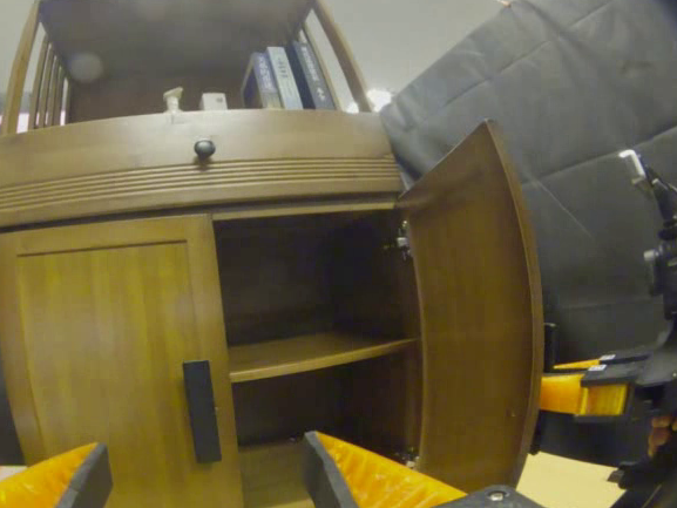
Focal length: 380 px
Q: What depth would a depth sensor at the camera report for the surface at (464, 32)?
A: Approximately 0.777 m.
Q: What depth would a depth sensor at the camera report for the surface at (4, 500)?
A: Approximately 0.049 m.
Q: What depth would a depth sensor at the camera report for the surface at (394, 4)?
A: Approximately 0.720 m.
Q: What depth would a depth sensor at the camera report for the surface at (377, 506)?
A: Approximately 0.082 m.
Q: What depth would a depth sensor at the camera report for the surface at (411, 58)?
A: Approximately 0.904 m.
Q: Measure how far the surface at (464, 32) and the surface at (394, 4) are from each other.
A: Approximately 0.196 m.
